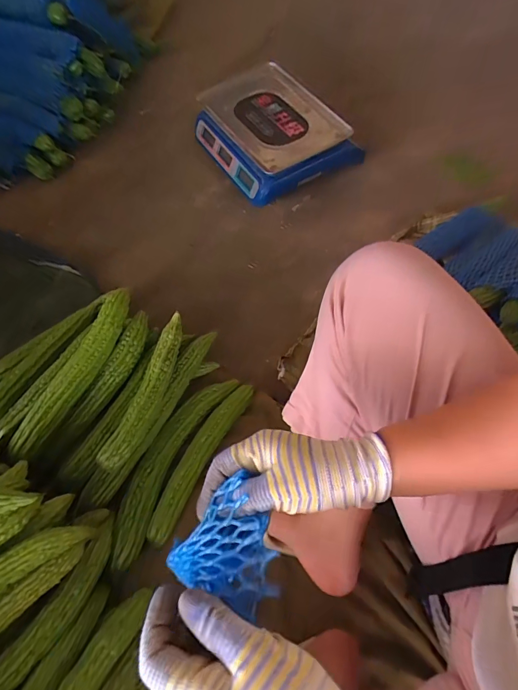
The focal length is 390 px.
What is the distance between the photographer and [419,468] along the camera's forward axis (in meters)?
0.29

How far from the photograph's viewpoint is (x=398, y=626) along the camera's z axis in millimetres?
550

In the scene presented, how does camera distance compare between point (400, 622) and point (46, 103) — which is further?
point (46, 103)

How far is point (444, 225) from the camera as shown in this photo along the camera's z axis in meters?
0.79

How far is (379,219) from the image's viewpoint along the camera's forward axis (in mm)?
861

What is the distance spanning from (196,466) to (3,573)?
0.27 m

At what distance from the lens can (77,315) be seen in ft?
2.38

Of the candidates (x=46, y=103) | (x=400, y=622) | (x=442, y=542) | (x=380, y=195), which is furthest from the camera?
(x=380, y=195)

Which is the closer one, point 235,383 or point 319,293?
point 235,383

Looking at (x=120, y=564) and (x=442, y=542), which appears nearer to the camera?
(x=442, y=542)

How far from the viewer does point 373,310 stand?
404 mm

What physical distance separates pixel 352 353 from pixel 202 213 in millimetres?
630

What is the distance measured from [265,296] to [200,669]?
2.071 feet

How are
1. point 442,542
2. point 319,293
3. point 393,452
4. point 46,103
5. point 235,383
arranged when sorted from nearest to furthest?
point 393,452
point 442,542
point 235,383
point 319,293
point 46,103

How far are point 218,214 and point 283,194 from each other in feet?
0.51

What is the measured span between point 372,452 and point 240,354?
496 millimetres

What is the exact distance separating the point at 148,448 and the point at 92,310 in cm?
28.6

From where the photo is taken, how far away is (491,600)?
30.6 cm

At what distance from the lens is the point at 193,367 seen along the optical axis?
67.6 cm

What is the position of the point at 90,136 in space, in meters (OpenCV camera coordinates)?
(-0.411, -0.509, 0.953)

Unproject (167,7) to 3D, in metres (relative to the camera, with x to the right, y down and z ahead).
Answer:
(-0.243, -0.898, 1.039)

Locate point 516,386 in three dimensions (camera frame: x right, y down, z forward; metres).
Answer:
(0.209, 0.034, 0.317)

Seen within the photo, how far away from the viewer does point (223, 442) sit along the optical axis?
2.217 ft
